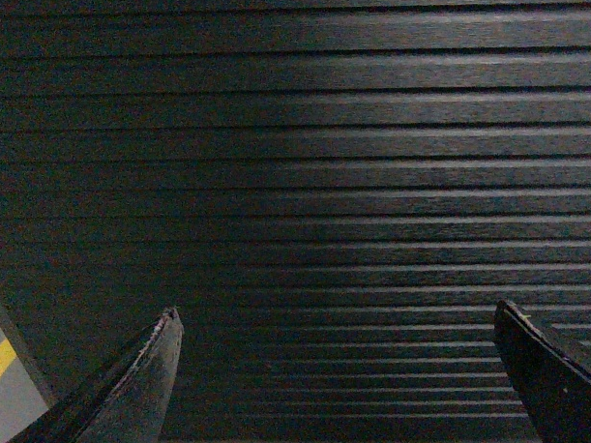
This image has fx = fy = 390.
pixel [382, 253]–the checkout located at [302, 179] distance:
8.9 centimetres
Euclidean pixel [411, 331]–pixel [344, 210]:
14.0 centimetres
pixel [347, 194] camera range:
28.3 centimetres
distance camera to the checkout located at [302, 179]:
27.7 centimetres
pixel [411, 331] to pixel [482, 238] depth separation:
4.8 centimetres
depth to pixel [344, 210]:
28.9 centimetres
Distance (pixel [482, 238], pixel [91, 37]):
30.2 centimetres
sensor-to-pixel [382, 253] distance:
30.7 centimetres
